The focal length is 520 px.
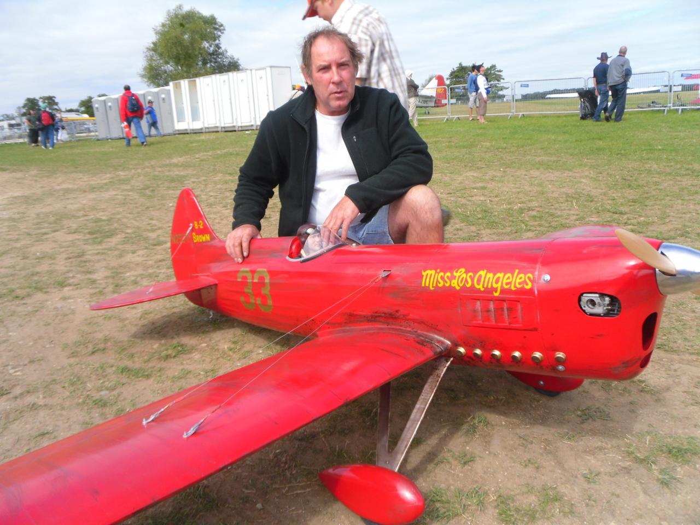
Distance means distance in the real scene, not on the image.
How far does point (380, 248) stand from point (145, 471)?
1.69 m

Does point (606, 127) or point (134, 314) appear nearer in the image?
point (134, 314)

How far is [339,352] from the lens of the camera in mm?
2568

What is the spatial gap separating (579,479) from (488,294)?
0.93 metres

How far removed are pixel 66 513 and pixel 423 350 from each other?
1603 millimetres

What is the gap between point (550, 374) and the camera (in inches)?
97.7

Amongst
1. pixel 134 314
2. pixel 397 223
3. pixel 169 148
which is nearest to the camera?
pixel 397 223

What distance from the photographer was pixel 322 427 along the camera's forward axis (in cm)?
288

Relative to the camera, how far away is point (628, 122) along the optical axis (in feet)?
52.7

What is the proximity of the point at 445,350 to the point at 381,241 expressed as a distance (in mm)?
1055

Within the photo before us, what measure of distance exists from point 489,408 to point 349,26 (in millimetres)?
2903

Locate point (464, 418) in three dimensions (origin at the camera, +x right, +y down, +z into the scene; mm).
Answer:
(638, 869, 2875)

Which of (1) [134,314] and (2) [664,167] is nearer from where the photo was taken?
(1) [134,314]

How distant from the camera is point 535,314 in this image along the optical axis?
2377 mm

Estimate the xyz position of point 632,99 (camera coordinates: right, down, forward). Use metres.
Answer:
(12.10, -6.97, 22.14)

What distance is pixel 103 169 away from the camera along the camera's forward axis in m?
13.8

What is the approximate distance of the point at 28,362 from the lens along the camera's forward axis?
367 centimetres

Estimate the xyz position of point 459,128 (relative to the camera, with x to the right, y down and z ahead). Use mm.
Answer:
(3676, -4523, 17406)

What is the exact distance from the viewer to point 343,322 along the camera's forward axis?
9.92ft

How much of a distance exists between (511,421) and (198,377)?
6.57 ft

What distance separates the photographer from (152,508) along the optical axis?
2379 millimetres

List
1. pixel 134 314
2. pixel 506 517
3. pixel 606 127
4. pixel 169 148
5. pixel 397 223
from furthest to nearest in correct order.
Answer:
1. pixel 169 148
2. pixel 606 127
3. pixel 134 314
4. pixel 397 223
5. pixel 506 517

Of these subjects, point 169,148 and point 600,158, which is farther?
point 169,148
